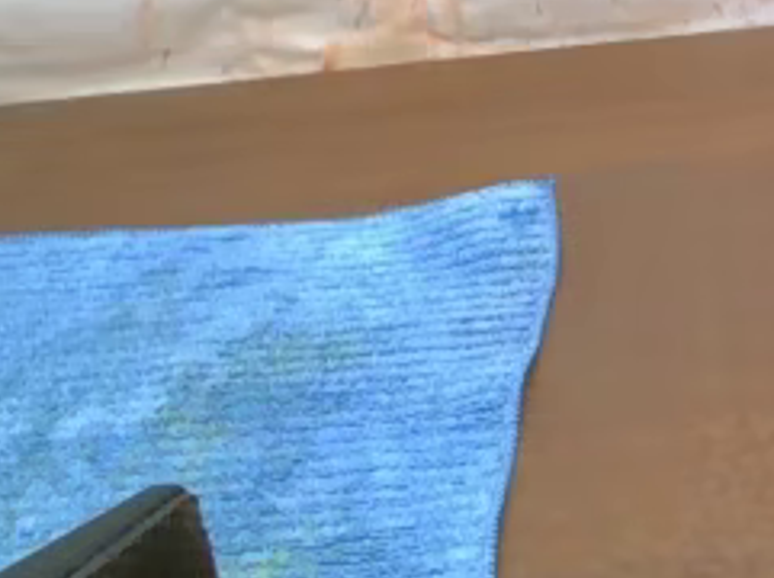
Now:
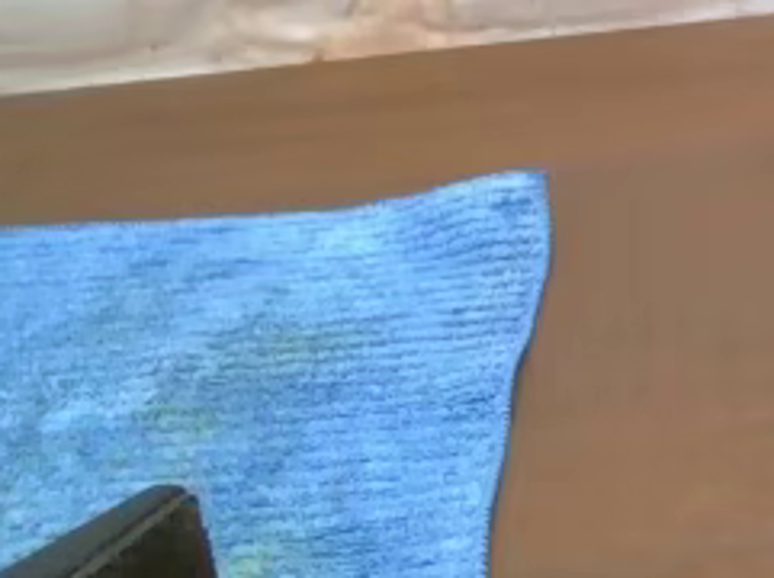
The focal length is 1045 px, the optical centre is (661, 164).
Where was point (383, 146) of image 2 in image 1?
[392, 155]
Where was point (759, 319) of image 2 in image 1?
[766, 330]
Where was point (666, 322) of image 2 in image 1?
[673, 333]
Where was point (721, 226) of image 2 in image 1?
[728, 237]
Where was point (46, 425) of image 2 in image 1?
[57, 432]
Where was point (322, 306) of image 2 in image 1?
[331, 315]
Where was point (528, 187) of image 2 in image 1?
[536, 197]
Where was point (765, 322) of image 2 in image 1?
[773, 333]
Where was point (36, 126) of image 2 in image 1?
[48, 135]
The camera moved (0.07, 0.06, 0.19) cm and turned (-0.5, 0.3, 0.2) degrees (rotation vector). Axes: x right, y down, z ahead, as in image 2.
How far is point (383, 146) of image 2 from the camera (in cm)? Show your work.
Match in image 1: (392, 155)
Lens distortion: small
Corrected for the turn = (392, 155) rotated by (0.5, -0.3, -0.2) degrees = (386, 147)
Shift in x = 386 - 383 = 3 px, too small to triangulate
Depth by eye ≈ 51.3 cm
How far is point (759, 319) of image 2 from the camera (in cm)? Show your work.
Match in image 1: (766, 330)
Lens distortion: small
Corrected for the turn = (766, 330) rotated by (0.5, -0.3, -0.2) degrees = (761, 320)
Shift in x = 761 - 759 = 2 px, too small to triangulate
Depth by eye ≈ 37.7 cm
